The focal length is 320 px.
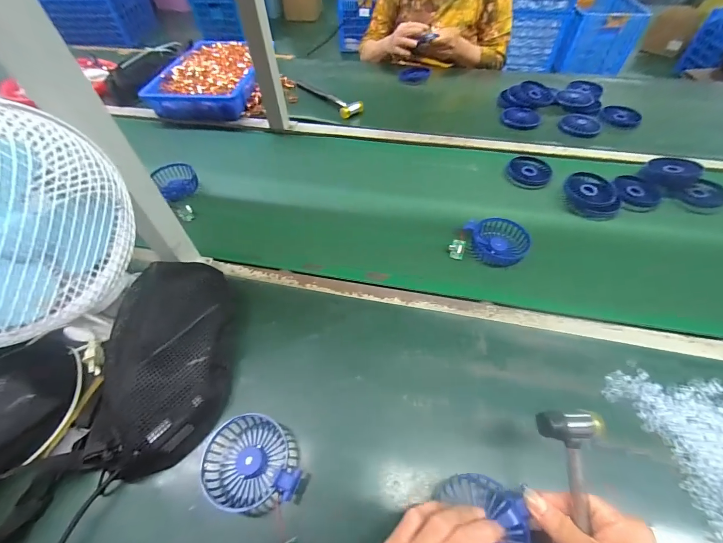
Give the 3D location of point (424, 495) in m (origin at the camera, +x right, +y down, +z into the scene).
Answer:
(0.068, 0.242, 0.351)

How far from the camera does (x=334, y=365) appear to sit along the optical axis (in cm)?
44.4

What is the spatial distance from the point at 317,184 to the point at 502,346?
613 millimetres

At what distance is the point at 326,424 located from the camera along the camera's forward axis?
409 mm

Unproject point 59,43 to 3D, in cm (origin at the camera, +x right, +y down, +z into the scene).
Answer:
(-27.2, -20.5, 29.3)

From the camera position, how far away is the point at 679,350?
439 millimetres

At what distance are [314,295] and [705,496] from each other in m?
0.495

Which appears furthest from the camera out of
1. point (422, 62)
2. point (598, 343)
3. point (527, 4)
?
point (527, 4)

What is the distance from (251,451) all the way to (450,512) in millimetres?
215

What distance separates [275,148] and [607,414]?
0.801 metres

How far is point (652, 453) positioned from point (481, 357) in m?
0.199

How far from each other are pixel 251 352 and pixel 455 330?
0.917 feet

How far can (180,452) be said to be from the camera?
36.7cm

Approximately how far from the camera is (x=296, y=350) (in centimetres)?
45.1

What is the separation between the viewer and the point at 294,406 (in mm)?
414

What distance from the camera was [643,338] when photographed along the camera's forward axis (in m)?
0.444

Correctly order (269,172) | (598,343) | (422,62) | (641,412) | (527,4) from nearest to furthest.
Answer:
(641,412), (598,343), (269,172), (422,62), (527,4)

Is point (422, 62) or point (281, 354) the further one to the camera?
point (422, 62)

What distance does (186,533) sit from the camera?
333 mm

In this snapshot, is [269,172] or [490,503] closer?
[490,503]

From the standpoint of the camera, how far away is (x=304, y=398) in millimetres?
421

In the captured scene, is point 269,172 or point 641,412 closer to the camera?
point 641,412

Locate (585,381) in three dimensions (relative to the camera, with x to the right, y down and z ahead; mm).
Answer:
(278, 137, 404)
